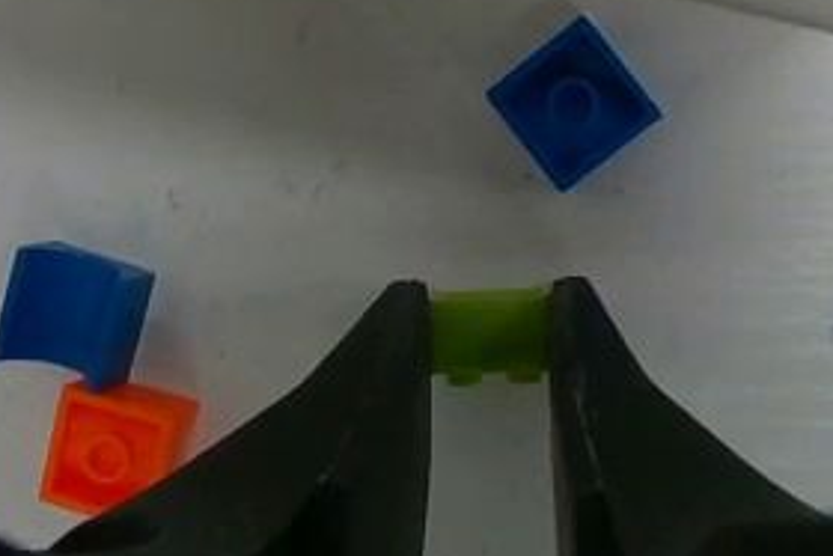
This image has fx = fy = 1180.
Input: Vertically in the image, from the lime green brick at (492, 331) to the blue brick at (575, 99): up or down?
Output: up
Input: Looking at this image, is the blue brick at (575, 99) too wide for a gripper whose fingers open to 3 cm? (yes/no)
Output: no
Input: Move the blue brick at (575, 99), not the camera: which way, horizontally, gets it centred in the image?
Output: left
